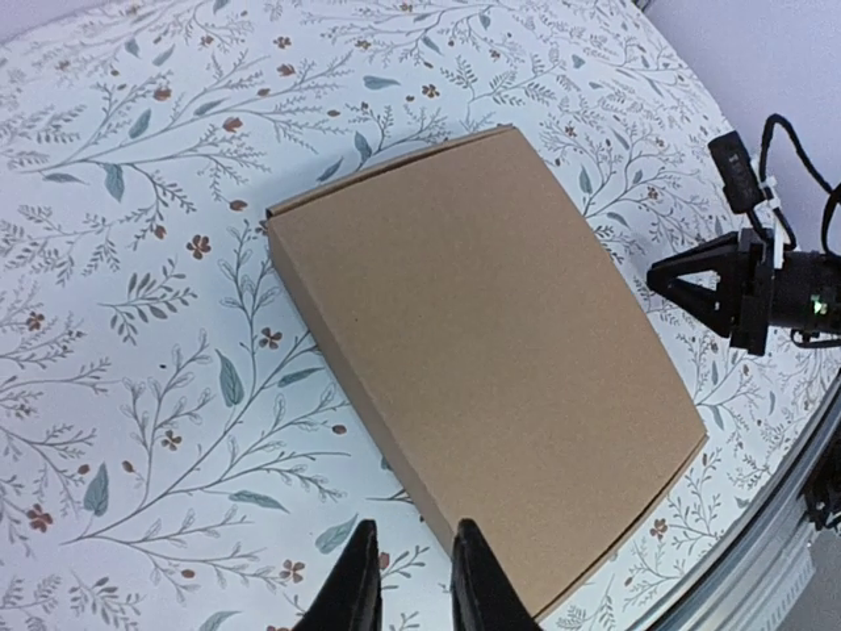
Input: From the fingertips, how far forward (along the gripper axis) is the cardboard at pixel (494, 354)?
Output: 5.4 inches forward.
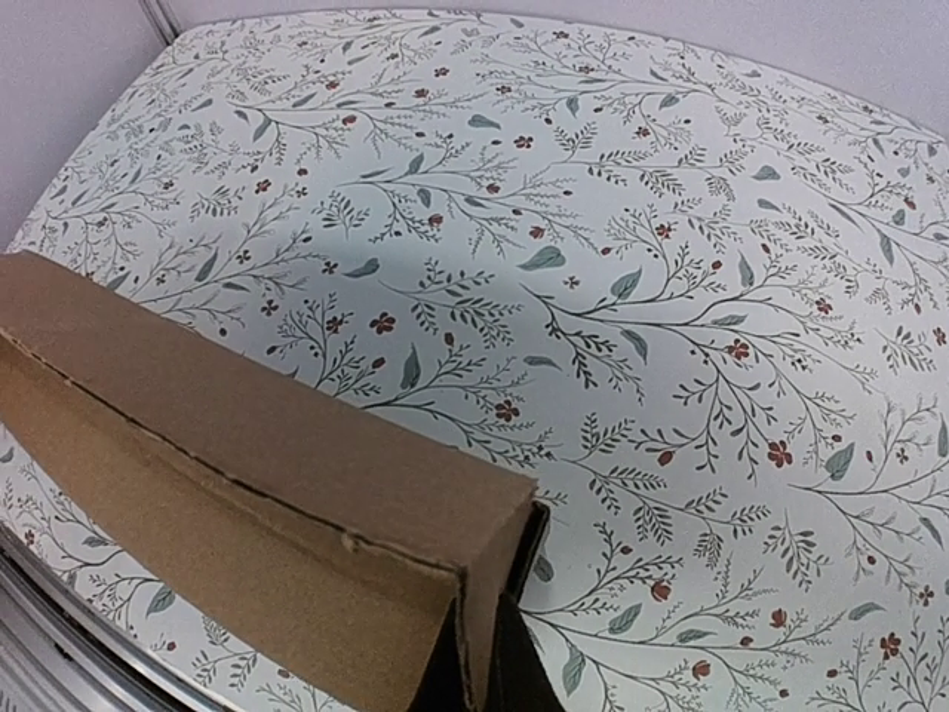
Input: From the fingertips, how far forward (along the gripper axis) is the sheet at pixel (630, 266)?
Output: 10.9 inches forward.
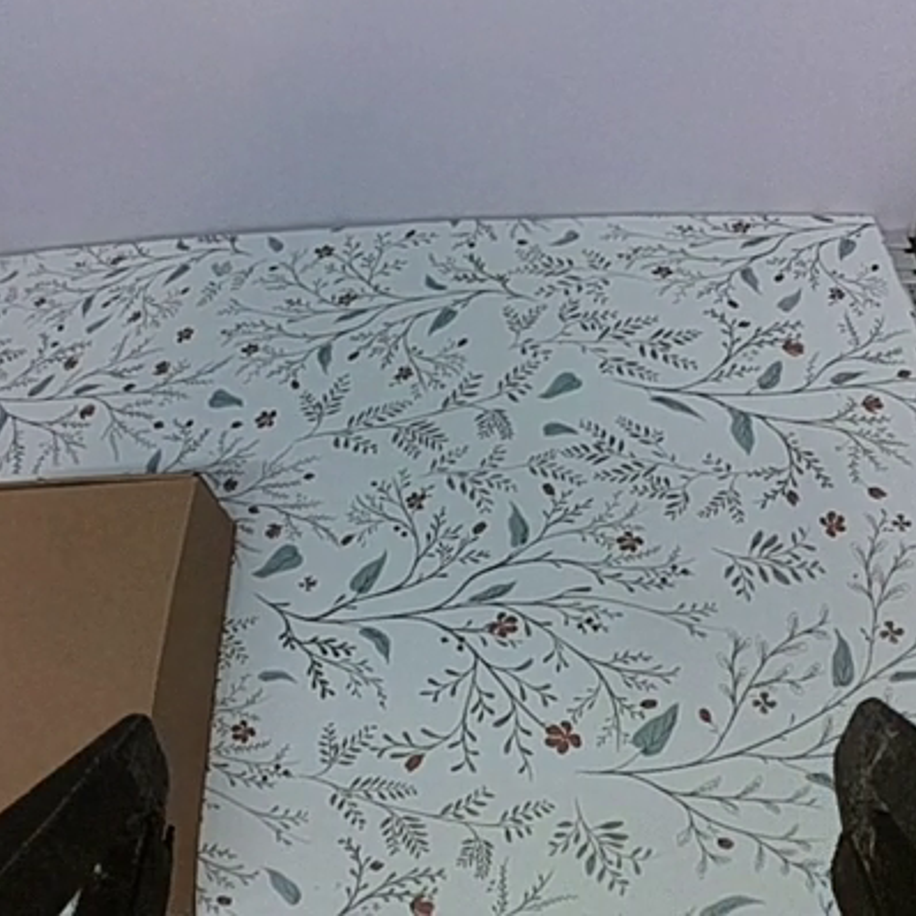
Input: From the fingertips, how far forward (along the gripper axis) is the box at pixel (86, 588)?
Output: 9.8 inches forward.
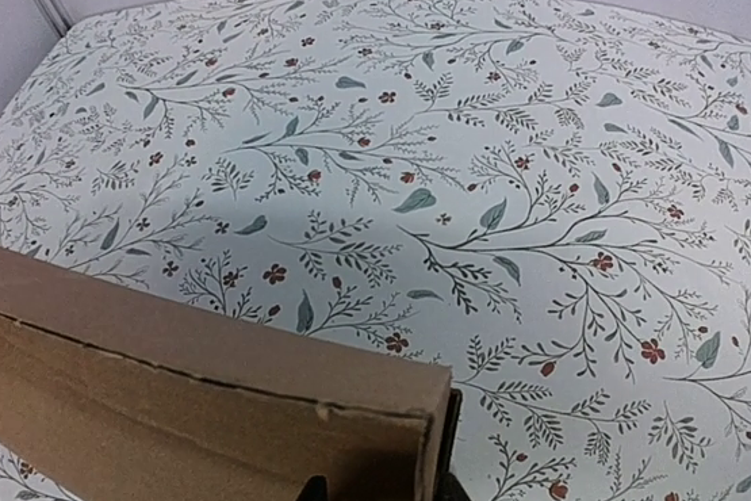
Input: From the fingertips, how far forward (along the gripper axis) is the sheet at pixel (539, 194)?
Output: 10.7 inches forward.
